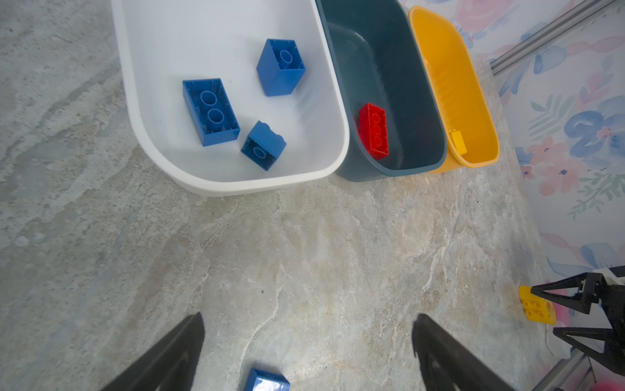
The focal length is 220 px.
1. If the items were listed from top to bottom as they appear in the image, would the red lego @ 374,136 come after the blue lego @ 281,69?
Yes.
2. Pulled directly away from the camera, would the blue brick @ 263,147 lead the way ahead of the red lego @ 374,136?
No.
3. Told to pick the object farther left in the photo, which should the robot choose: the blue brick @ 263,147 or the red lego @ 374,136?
The blue brick.
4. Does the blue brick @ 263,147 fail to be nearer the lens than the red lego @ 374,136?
No.
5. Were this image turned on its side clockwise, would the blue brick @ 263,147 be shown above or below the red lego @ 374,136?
Above.
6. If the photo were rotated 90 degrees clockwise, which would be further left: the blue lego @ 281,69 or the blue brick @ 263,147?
The blue brick.
